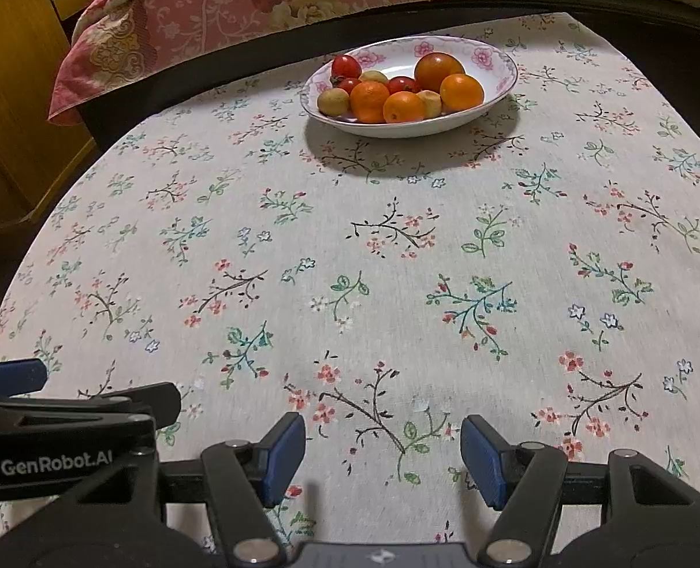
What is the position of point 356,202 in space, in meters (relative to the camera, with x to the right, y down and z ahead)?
(0.004, -0.055, 0.287)

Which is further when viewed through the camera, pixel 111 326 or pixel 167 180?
pixel 167 180

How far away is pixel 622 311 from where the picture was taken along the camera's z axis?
0.630 feet

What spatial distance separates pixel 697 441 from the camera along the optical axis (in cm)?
14.1

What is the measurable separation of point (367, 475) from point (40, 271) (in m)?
0.37

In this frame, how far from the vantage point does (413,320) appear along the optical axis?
0.22 m

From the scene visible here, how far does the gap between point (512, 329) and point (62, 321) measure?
322 millimetres

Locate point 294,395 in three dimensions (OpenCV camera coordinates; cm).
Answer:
(-2.8, 5.5, 20.7)

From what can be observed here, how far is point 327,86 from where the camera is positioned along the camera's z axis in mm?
369

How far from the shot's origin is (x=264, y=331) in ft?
0.78

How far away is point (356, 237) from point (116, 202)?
26.3 cm

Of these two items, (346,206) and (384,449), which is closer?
(384,449)

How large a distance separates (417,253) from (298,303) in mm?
74

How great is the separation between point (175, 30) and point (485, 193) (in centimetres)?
43.6

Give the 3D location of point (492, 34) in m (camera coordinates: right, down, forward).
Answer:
(0.149, -0.279, 0.398)

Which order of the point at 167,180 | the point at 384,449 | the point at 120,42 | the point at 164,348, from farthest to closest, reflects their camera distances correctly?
the point at 120,42 > the point at 167,180 > the point at 164,348 > the point at 384,449

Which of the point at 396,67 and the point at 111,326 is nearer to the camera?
the point at 111,326

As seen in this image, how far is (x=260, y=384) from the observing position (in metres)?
0.22

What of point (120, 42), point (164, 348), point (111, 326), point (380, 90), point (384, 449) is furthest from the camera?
point (120, 42)

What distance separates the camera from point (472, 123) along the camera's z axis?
1.049ft

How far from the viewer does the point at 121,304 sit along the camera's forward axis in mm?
281

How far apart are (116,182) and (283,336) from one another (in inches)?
12.00

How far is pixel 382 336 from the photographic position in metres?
0.22
